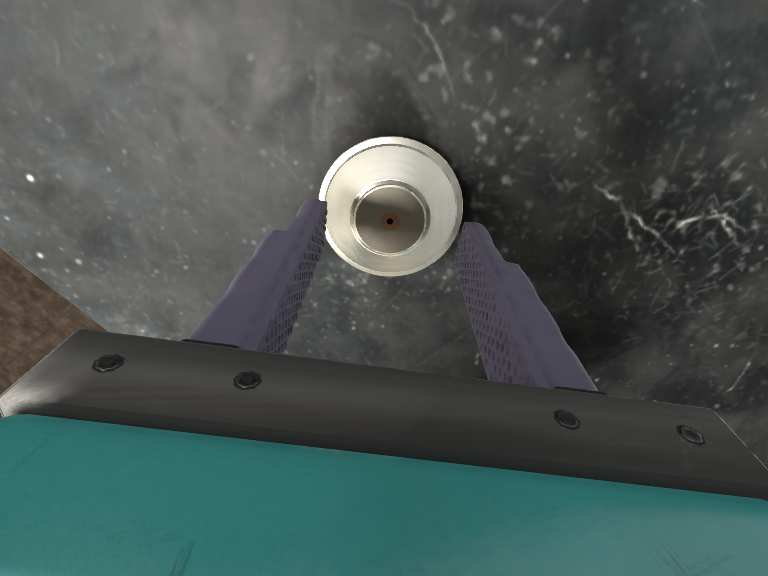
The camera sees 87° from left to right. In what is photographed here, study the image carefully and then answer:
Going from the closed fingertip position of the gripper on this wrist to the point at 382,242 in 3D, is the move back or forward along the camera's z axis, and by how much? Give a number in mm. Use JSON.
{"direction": "forward", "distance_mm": 22}

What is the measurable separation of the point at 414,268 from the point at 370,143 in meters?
0.079

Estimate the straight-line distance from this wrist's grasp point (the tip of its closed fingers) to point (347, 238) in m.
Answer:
0.038

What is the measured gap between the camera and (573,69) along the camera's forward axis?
0.205 m

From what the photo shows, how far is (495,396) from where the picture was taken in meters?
0.078

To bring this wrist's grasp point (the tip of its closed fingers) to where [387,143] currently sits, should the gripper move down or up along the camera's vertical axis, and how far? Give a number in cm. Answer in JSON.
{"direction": "up", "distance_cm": 4.9}

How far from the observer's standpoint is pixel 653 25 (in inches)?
7.68

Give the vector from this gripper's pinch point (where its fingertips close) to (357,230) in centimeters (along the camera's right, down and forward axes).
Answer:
(-1.9, -0.4, 1.9)

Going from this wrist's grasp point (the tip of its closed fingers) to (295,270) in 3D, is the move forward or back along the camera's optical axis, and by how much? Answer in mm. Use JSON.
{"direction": "back", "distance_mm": 72}

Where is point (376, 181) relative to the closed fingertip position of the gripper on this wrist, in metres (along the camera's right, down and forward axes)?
(-0.008, -0.029, 0.009)

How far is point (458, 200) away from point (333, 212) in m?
0.071

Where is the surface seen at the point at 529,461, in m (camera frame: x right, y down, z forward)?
(0.023, 0.028, 0.065)

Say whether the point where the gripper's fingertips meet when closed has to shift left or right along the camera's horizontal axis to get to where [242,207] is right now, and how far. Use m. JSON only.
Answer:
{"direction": "left", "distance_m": 0.090}

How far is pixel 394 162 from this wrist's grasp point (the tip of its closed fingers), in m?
0.039

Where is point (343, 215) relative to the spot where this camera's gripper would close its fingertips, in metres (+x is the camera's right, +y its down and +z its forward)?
(-0.027, -0.013, 0.021)

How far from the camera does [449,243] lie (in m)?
0.244

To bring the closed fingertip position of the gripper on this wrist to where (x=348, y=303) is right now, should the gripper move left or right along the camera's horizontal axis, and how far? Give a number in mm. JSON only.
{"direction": "left", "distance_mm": 29}

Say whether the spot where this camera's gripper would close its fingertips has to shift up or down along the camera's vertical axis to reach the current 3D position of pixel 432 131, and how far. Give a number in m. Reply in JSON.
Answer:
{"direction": "up", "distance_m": 0.057}

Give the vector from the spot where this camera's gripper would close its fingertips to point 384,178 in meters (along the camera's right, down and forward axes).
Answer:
(-0.004, -0.030, 0.008)

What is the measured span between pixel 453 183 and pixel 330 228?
0.075 meters
